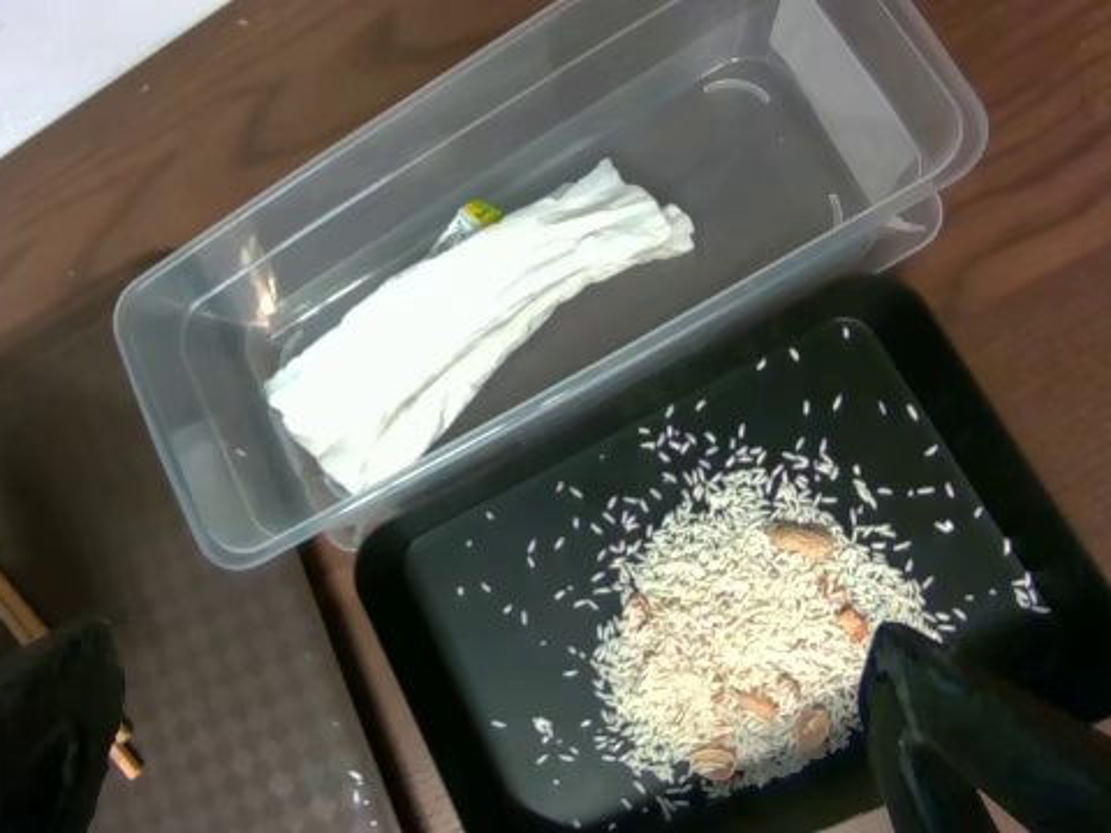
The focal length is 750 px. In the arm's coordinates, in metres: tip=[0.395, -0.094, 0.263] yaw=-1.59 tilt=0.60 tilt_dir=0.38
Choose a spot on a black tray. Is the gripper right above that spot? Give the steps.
Black tray: at (475, 660)
Where the gripper would land: (631, 557)
Offset right in the image ≈ -0.075 m
Offset up in the image ≈ -0.051 m
Image right, in the arm's axes = (cos(yaw), sin(yaw)) = (cos(-1.59), sin(-1.59)) = (-0.019, -1.000)
Image up, in the arm's axes = (-sin(yaw), cos(yaw)) = (1.000, -0.019)
Move = offset right × image right + offset up × image up = -0.075 × (-0.019, -1.000) + (-0.051) × (1.000, -0.019) = (-0.050, 0.076) m
Target = tip + move = (0.395, -0.094) + (-0.050, 0.076) = (0.345, -0.018) m
Length of the move = √((-0.050)² + 0.076²) = 0.091 m
Lined up (within 0.02 m)? 0.091 ≥ 0.02, so no
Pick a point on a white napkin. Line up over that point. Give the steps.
White napkin: at (373, 392)
Where the gripper would land: (631, 557)
Offset right in the image ≈ -0.113 m
Offset up in the image ≈ 0.075 m
Image right, in the arm's axes = (cos(yaw), sin(yaw)) = (cos(-1.59), sin(-1.59)) = (-0.019, -1.000)
Image up, in the arm's axes = (-sin(yaw), cos(yaw)) = (1.000, -0.019)
Move = offset right × image right + offset up × image up = -0.113 × (-0.019, -1.000) + 0.075 × (1.000, -0.019) = (0.077, 0.112) m
Target = tip + move = (0.395, -0.094) + (0.077, 0.112) = (0.472, 0.018) m
Length of the move = √(0.077² + 0.112²) = 0.136 m
Already lined up (within 0.02 m)? 0.136 ≥ 0.02, so no
